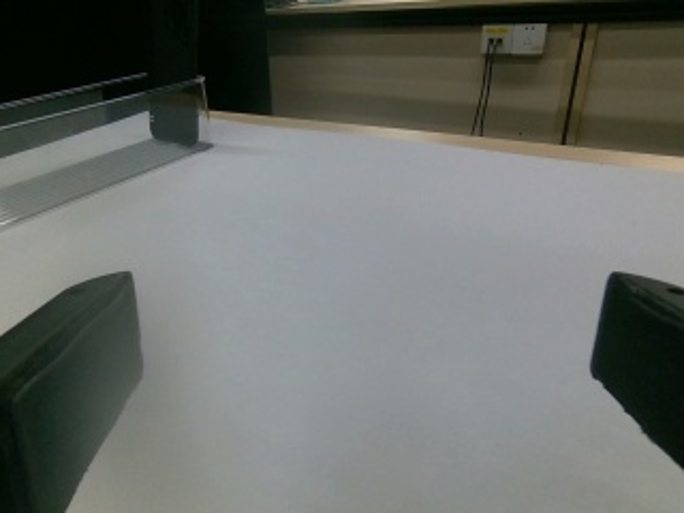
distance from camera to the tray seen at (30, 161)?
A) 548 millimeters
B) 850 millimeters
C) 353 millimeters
C)
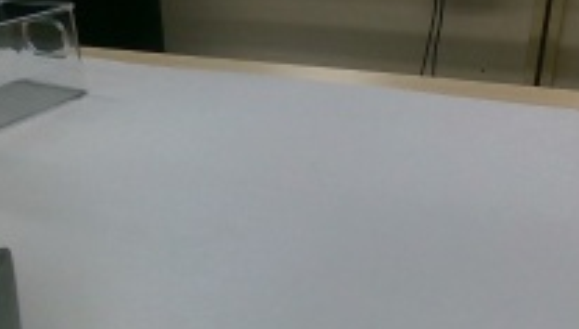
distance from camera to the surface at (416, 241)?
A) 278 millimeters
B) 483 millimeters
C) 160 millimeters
A)
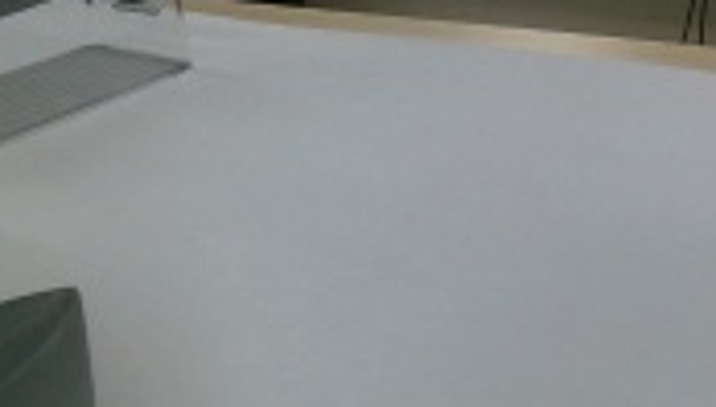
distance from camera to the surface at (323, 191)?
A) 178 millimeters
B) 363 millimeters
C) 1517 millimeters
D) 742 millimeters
B)
